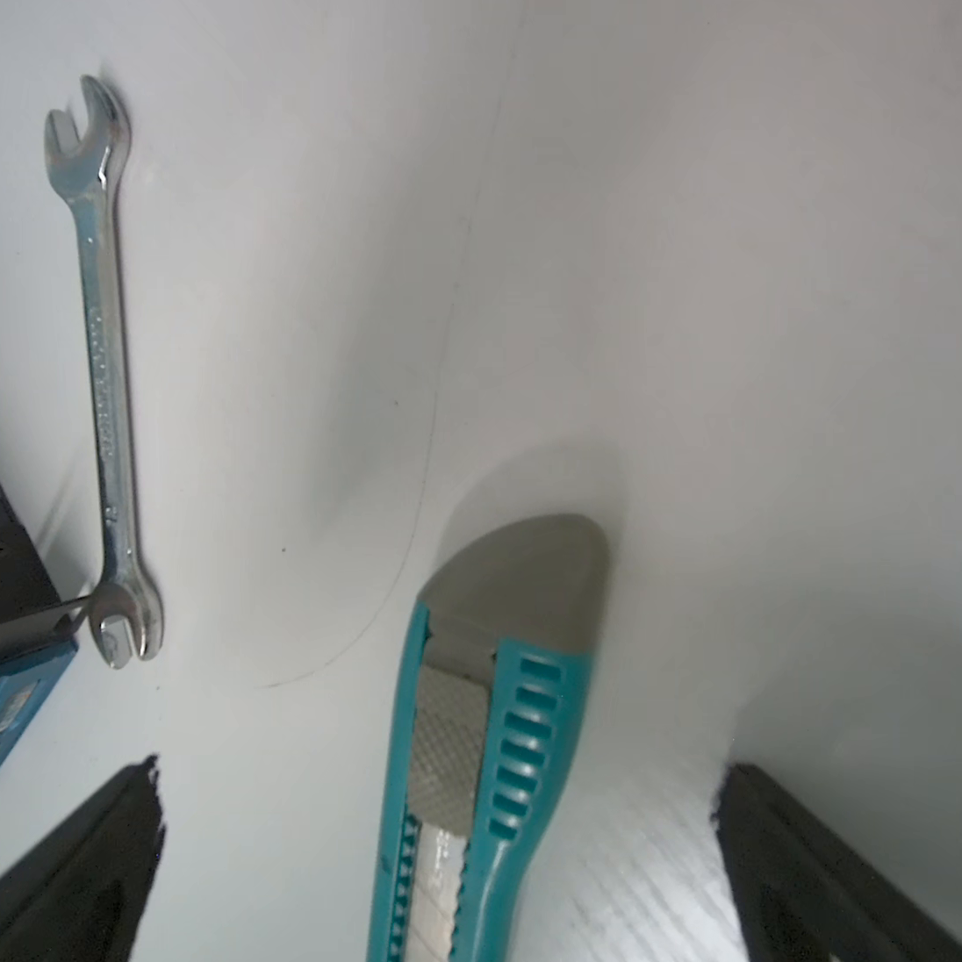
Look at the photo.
Euclidean distance, fingertips → the teal utility knife located at (493,677)? (in centimeters)
Answer:
roughly 2.0 cm
